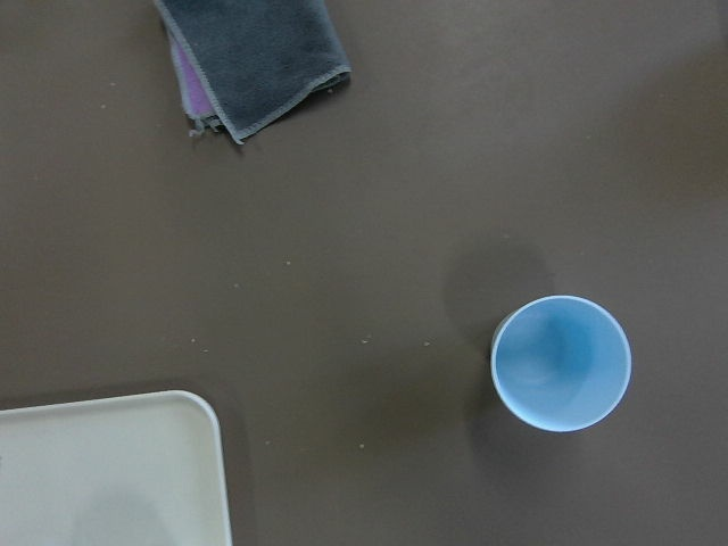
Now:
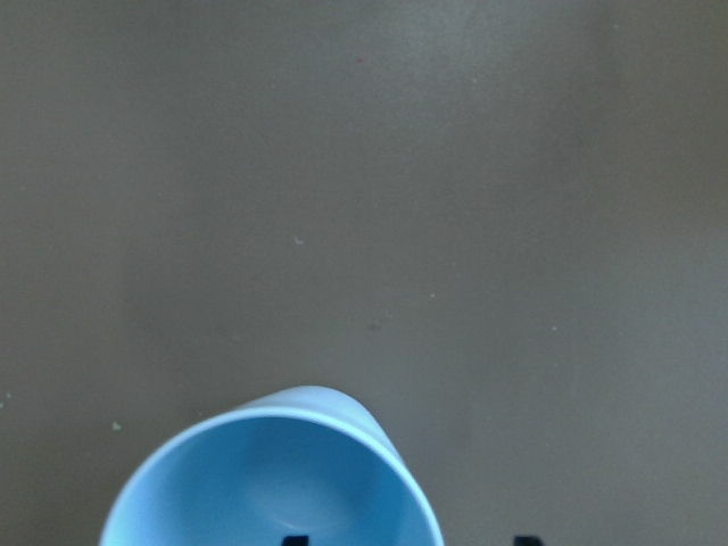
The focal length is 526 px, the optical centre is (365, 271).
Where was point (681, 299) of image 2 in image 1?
[675, 234]
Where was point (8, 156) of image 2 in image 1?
[303, 218]
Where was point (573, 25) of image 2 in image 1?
[593, 98]
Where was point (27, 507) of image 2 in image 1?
[347, 396]
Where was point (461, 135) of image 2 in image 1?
[542, 168]
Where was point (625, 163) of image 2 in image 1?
[633, 167]
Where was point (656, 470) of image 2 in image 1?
[676, 325]
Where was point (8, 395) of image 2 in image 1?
[326, 341]
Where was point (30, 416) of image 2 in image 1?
[340, 350]
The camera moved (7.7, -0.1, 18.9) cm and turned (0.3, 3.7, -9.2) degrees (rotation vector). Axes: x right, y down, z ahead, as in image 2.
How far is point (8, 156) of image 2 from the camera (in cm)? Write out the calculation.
In image 1: (303, 218)
Lens distortion: small
Without the rotation = (303, 218) rotated by (-0.3, -3.7, 9.2) degrees = (278, 208)
Disparity in x = 278 - 8 = 270 px
Pixels from centre = 278 - 365 = -87 px
Depth = (focal length * move right - pixels from centre * move ahead) / disparity = (526 * 7.7 - (-87) * 18.9) / 270 = (4050.2 - (-1644.3)) / 270 = 5694.5 / 270 = 21.1 cm
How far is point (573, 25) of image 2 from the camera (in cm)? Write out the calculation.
In image 1: (593, 98)
Lens distortion: small
Without the rotation = (593, 98) rotated by (-0.3, -3.7, 9.2) degrees = (577, 140)
Disparity in y = 140 - 25 = 115 px
Pixels from centre = 140 - 271 = -131 px
Depth = (focal length * move down - pixels from centre * move ahead) / disparity = (526 * (-0.1) - (-131) * 18.9) / 115 = (-52.6 - (-2475.9)) / 115 = 2423.3 / 115 = 21.1 cm
